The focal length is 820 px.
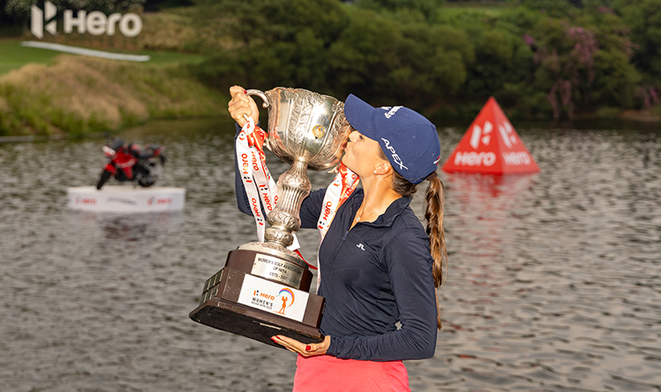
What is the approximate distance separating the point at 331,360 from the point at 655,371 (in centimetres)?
507

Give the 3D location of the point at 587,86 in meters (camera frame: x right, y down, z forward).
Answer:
(19.36, -8.22, 61.50)

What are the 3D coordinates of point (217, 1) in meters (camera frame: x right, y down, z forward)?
(-9.06, -15.64, 65.62)

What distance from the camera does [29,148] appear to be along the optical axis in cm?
2712

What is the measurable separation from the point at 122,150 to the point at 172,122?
30.2 metres

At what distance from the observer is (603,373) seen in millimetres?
6867

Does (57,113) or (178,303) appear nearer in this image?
(178,303)

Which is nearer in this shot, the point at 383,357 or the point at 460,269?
the point at 383,357

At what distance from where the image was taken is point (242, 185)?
10.00ft

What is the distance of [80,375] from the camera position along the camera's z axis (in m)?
6.64

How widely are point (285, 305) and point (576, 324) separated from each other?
6.39 m

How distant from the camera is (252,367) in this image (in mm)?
6973

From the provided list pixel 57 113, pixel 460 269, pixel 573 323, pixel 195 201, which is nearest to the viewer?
pixel 573 323

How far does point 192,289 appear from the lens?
31.0ft

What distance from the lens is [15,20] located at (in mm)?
63375

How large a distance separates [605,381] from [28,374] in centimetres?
469

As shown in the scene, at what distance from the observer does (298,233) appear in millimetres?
14070

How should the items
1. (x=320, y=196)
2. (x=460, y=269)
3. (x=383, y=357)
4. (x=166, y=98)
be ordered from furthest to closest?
1. (x=166, y=98)
2. (x=460, y=269)
3. (x=320, y=196)
4. (x=383, y=357)

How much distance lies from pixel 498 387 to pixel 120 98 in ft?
133

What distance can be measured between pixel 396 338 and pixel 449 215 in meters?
13.0

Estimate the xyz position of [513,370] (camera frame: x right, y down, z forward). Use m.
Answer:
(1.55, 1.47, 6.89)

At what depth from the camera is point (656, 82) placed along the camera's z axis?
2591 inches

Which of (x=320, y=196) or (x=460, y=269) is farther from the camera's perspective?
(x=460, y=269)
